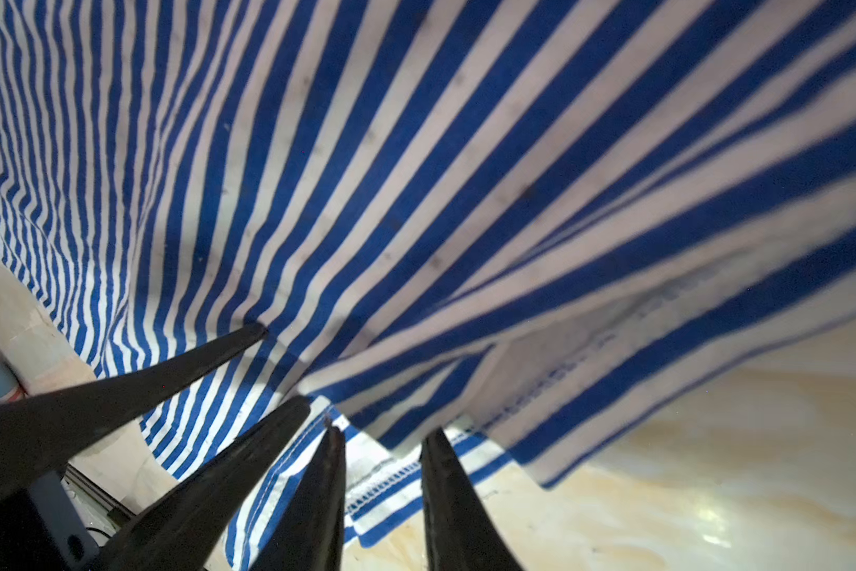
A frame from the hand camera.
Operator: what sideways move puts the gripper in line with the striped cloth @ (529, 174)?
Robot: Close to 2.8 cm right.
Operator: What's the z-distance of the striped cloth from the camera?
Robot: I'd say 6.9 cm.
